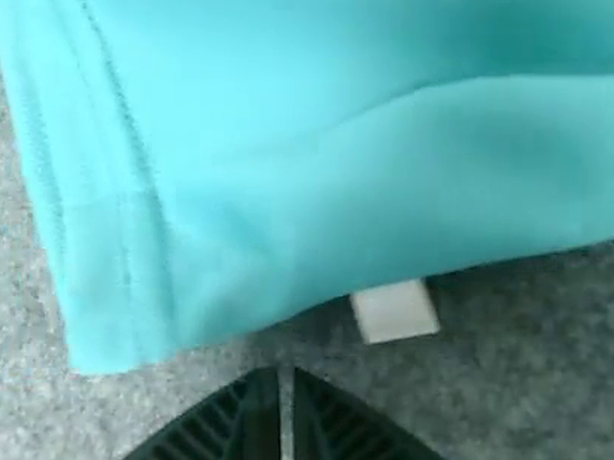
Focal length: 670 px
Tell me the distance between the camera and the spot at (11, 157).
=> 15.0 centimetres
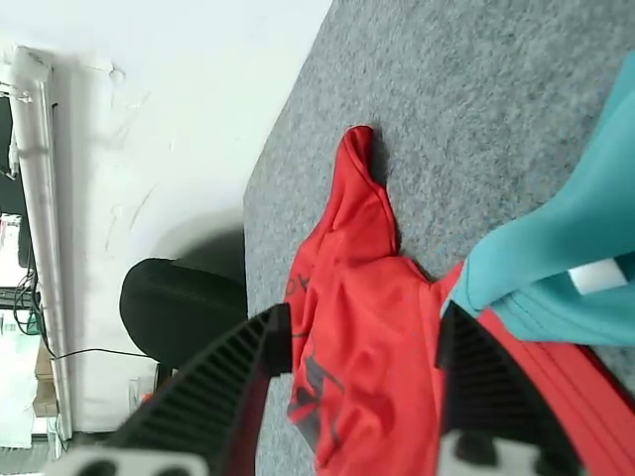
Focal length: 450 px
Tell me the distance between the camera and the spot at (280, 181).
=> 49.6 centimetres
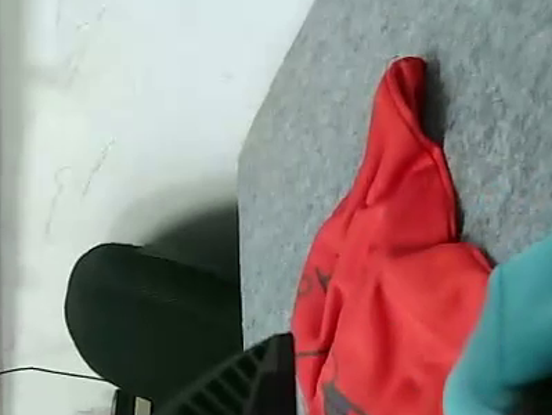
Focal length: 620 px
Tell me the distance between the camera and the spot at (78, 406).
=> 112.9 centimetres
